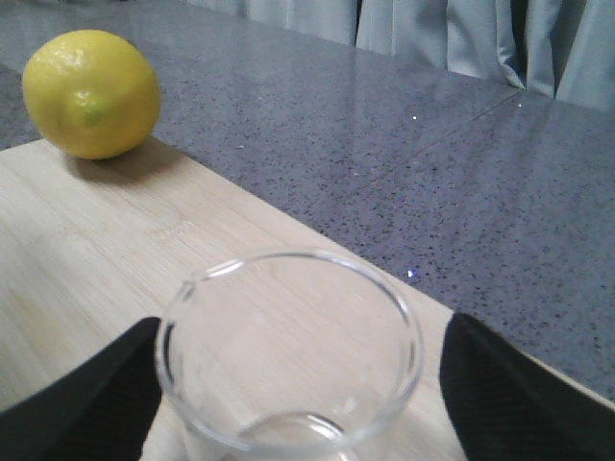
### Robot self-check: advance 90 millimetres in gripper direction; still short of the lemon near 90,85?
yep

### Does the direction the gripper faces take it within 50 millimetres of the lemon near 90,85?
nope

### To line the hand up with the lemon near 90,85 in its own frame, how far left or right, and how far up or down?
left: 99 millimetres and up: 52 millimetres

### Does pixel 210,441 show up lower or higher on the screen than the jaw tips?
lower

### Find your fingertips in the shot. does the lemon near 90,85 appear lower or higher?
higher

